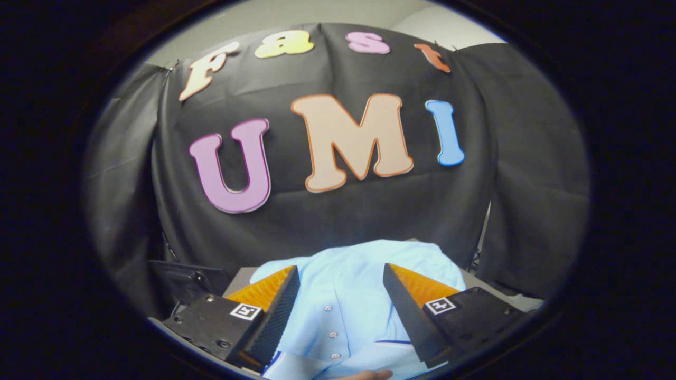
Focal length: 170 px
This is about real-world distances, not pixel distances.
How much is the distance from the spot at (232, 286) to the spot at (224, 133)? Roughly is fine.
48 cm
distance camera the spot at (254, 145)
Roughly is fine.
42 cm
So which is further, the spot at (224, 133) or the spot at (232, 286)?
The spot at (224, 133)
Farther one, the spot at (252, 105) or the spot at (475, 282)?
The spot at (252, 105)
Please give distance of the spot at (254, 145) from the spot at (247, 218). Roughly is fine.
26 cm
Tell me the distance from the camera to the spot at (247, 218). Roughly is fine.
49 cm
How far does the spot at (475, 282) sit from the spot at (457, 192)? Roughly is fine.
52 cm
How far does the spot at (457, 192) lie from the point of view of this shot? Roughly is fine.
58 cm
